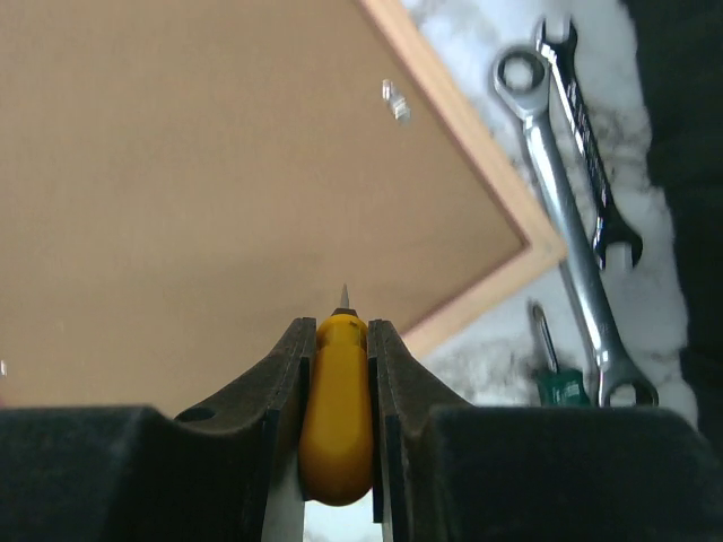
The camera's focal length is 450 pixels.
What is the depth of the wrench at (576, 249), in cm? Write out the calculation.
Real span ≈ 20.2 cm
Edges: (510, 49), (621, 386)
Span in pixels = √((621 − 510)² + (386 − 49)²) = 355 px
Depth = focal length × real span ÷ span in pixels = 450 × 20.2 ÷ 355 = 25.6 cm
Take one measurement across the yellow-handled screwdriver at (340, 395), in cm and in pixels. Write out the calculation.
Real span ≈ 1.4 cm
Edges: (310, 395), (369, 395)
Span in pixels = 369 − 310 = 59 px
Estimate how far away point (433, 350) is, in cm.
26.5
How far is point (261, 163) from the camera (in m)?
0.25
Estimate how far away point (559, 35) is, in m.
0.25
